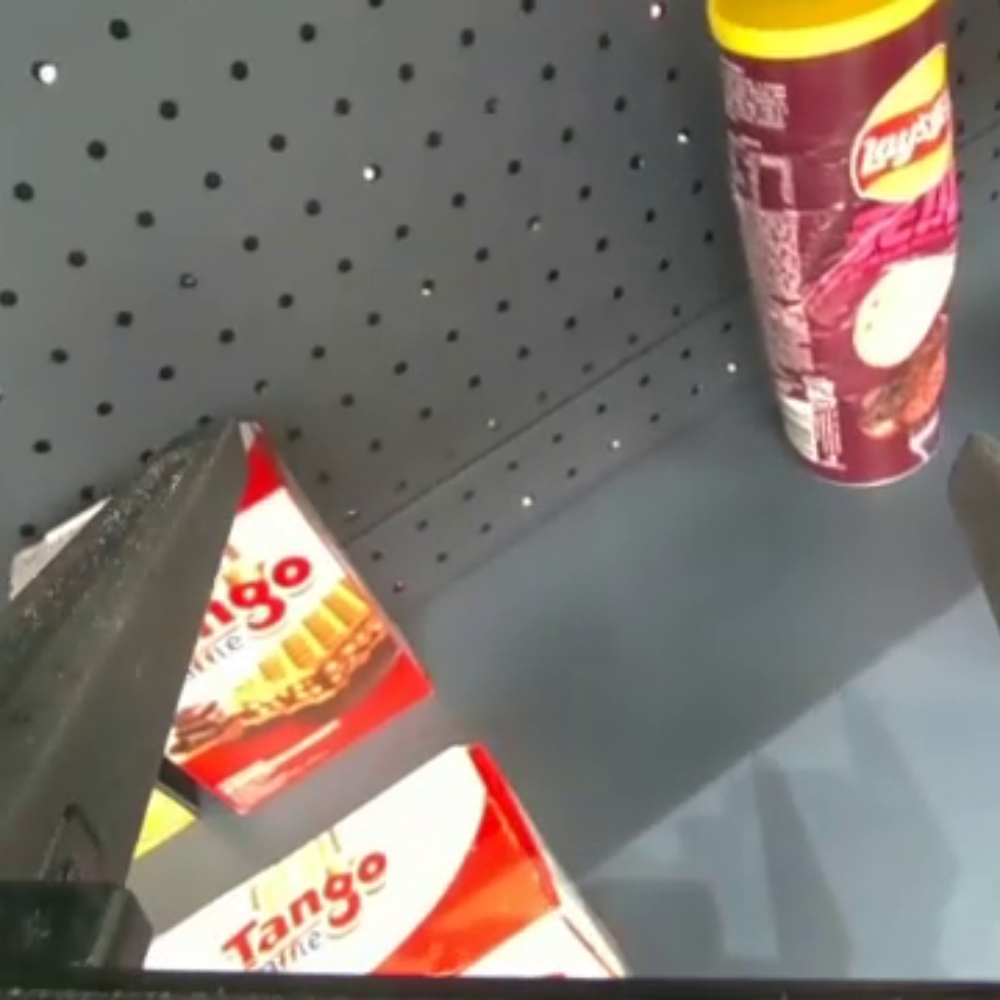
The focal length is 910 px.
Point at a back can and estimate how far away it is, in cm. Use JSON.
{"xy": [845, 237], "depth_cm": 31.2}
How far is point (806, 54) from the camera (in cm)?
26.4
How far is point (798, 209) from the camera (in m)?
0.306
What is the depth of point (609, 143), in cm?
35.6
